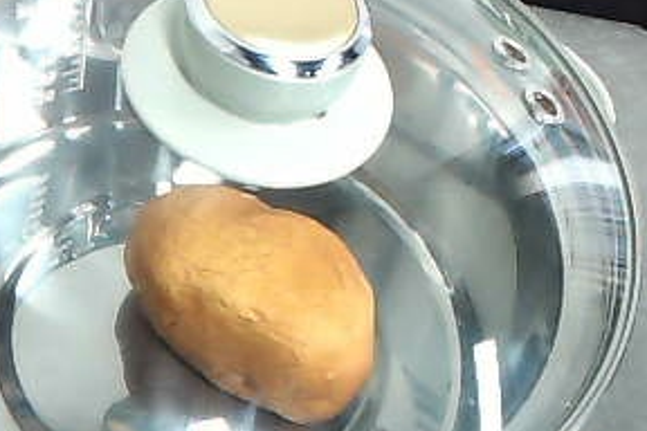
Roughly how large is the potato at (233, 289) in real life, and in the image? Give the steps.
Real size ≈ 8.8 cm
Edges: (128, 243), (373, 351)
Size in pixels = √((373 − 128)² + (351 − 243)²) = 268 px
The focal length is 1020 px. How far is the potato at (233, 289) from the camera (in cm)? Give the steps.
Depth = focal length × real size ÷ size in pixels = 1020 × 8.8 ÷ 268 = 33.5 cm
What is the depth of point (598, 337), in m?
0.294
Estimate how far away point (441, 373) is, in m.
0.385
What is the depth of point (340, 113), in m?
0.263
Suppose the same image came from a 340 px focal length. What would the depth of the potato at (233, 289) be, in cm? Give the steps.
Depth = focal length × real size ÷ size in pixels = 340 × 8.8 ÷ 268 = 11.2 cm
